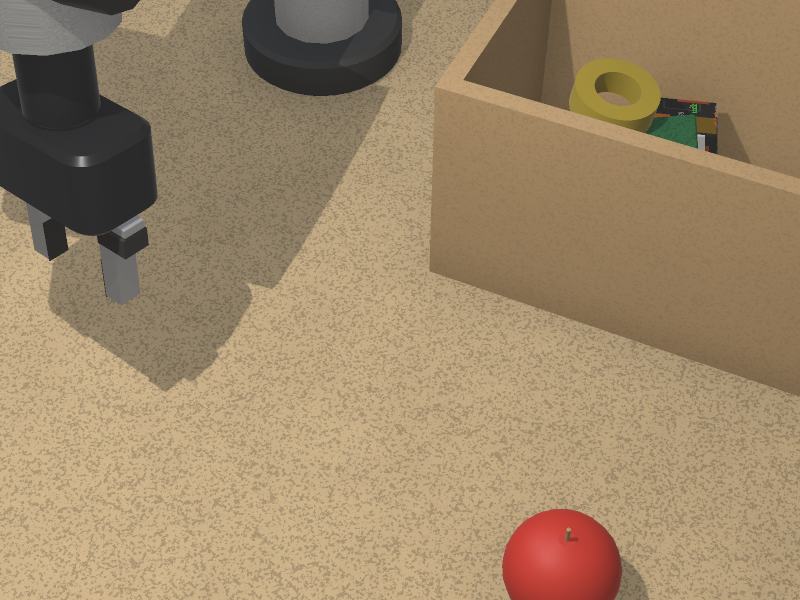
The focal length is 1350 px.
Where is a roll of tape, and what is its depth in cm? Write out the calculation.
Location: (619, 83)
Edges: (575, 79), (658, 103)
Span in the image = √((658 - 575)² + (103 - 79)²) = 86 px
Physical span ≈ 5.7 cm
Distance from the camera = focal length × physical span / span in the image = 1350 × 5.7 / 86 = 89.5 cm
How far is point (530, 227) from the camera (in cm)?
89.7
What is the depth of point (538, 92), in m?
1.05
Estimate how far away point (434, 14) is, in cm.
117.6
